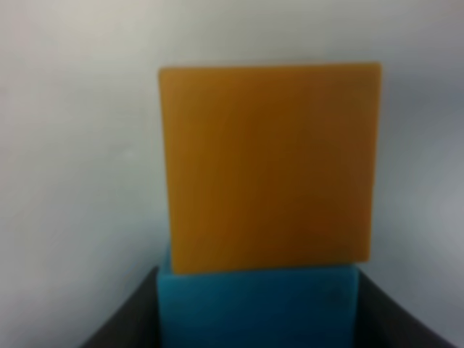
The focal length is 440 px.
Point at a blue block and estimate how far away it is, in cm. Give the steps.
Pixel: (257, 303)
Edge pixels: (158, 301), (357, 301)
Span in the image = 357 - 158 = 199 px
Real span ≈ 4.2 cm
Distance = focal length · real span / span in the image = 440 · 4.2 / 199 = 9.3 cm
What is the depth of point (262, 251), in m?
0.09
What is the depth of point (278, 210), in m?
0.08
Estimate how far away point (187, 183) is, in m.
0.08
